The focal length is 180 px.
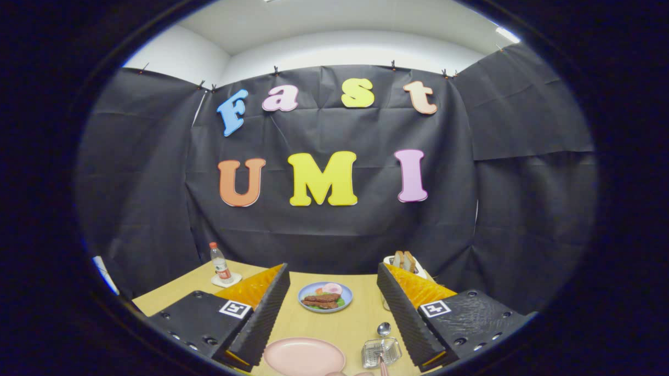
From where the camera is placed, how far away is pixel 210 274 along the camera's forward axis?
0.59 meters

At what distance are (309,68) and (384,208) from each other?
3.647 feet

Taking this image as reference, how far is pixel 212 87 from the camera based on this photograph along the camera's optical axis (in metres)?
0.94

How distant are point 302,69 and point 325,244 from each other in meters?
1.24

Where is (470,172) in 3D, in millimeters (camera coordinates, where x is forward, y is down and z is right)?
(760, -102, 749)

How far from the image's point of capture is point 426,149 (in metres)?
0.83

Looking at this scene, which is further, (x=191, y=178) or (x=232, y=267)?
(x=191, y=178)

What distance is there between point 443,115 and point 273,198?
3.635 feet

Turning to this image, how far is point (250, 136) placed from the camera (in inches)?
35.50

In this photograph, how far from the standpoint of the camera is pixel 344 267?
0.85 meters

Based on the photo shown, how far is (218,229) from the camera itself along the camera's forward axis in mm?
874

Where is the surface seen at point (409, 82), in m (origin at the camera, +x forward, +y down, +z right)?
(0.852, -0.776, 0.470)

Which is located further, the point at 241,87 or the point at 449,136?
the point at 241,87

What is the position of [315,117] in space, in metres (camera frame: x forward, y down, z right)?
(0.888, -0.439, -0.105)

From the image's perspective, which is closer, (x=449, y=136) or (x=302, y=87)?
(x=449, y=136)

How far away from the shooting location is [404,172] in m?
0.85

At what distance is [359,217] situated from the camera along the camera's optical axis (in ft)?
2.82

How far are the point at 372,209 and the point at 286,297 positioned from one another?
61.1 cm

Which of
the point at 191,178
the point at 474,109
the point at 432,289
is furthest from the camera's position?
the point at 191,178

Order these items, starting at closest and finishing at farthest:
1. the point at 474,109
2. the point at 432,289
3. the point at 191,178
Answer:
the point at 432,289 → the point at 474,109 → the point at 191,178

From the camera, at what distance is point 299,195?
2.888 feet

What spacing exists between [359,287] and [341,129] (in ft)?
2.86

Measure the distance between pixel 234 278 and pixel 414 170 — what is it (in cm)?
105.8
